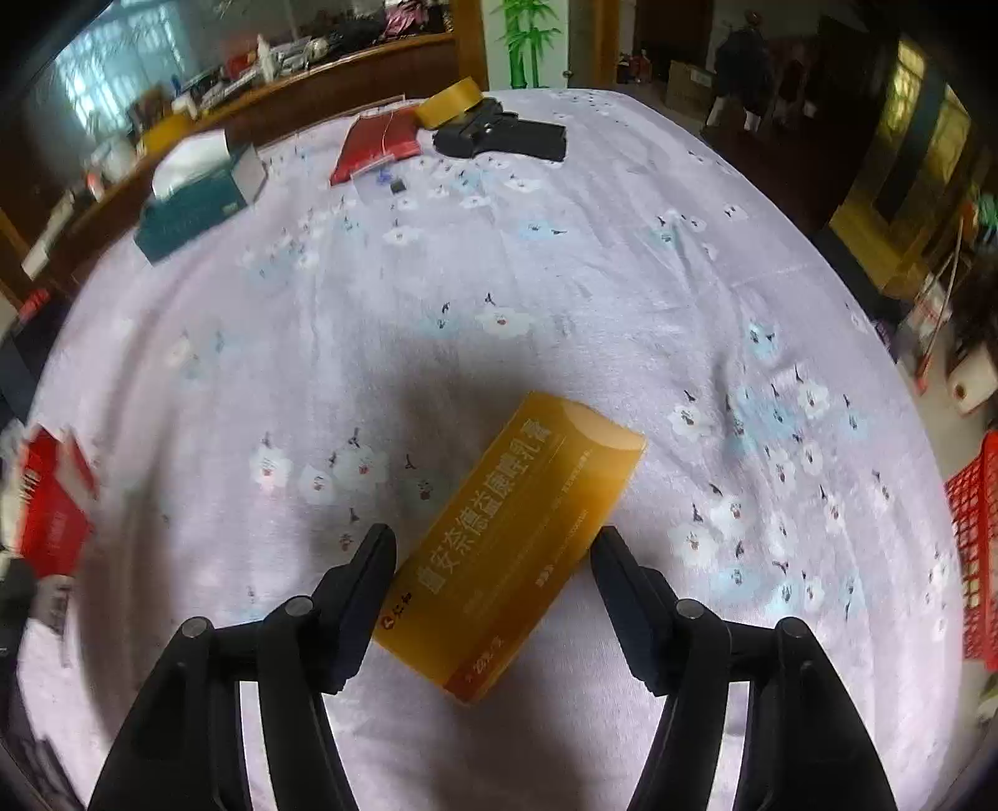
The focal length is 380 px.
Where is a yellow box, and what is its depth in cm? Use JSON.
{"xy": [507, 541], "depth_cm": 11.2}
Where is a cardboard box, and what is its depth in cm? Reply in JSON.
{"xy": [219, 204], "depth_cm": 25.1}
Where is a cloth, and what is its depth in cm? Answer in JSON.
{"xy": [306, 378], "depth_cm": 17.9}
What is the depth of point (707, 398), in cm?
15.6
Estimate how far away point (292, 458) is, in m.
0.160
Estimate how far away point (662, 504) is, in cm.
13.9
